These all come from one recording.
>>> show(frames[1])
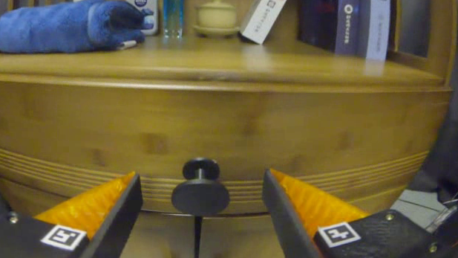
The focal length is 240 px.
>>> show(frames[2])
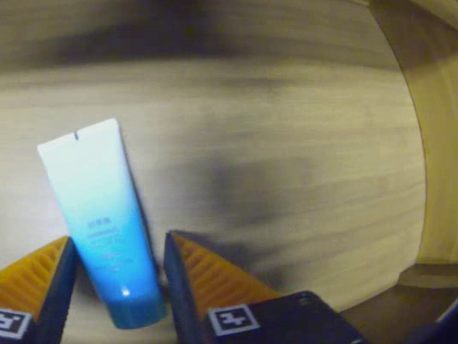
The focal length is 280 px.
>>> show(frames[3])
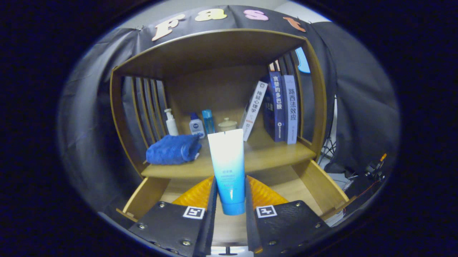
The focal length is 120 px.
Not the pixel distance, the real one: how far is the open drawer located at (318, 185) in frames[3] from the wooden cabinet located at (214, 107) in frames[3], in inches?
About 21.1 in.
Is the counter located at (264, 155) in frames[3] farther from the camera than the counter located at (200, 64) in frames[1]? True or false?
True.
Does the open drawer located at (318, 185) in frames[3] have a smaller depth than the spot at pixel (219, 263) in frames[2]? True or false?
False.
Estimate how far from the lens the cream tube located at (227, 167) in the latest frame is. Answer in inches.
About 4.7 in.
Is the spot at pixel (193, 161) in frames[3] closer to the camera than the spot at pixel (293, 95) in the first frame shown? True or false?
False.
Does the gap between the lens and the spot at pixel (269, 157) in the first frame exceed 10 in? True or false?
False.
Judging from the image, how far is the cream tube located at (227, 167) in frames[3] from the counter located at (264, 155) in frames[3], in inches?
About 8.8 in.
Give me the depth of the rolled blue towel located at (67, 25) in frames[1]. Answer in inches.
About 7.0 in.
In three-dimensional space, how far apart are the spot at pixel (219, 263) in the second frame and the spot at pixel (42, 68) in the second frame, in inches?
About 6.1 in.
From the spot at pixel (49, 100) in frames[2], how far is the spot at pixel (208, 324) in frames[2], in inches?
About 5.8 in.
